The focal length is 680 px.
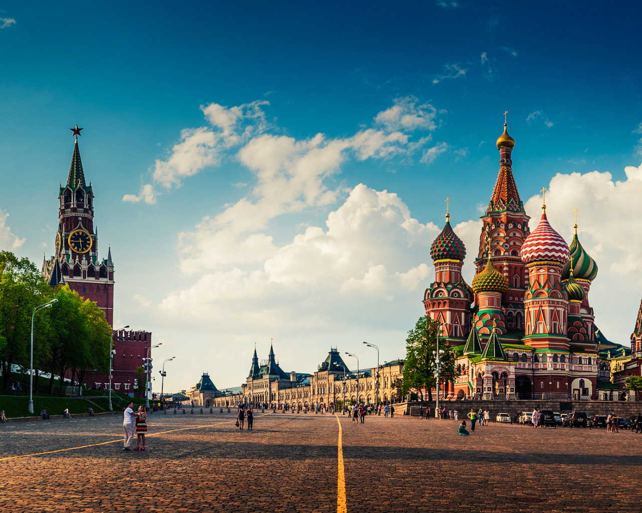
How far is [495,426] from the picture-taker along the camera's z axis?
4744 cm

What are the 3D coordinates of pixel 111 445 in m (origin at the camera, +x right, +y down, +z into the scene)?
(-6.78, 6.10, 22.02)

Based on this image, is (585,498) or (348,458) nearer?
(585,498)

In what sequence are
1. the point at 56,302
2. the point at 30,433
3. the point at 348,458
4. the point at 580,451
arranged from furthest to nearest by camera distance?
the point at 56,302 > the point at 30,433 > the point at 580,451 > the point at 348,458

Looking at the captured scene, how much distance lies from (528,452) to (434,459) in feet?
16.0

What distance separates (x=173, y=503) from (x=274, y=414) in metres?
70.4

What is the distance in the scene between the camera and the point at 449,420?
60719 millimetres

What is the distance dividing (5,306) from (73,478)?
4784 centimetres

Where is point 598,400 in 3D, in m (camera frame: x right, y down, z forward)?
(26.16, 13.61, 64.31)

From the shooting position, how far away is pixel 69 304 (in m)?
71.6

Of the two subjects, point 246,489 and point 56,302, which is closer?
point 246,489

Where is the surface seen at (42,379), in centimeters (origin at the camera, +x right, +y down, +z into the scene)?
(-3251, 1437, 7950)

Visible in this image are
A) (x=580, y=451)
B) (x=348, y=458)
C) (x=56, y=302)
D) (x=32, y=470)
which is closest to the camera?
(x=32, y=470)

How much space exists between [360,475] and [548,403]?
58.4 m

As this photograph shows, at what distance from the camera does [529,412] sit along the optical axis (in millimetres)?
66125

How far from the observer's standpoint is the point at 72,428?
112ft

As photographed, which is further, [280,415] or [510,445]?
[280,415]

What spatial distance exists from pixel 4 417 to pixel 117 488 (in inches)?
1293

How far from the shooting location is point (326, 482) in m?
13.5

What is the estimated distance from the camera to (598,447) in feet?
86.6

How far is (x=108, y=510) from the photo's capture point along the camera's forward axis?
10117mm

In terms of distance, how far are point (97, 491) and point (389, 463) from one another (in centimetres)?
815

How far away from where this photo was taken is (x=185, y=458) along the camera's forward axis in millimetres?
17859
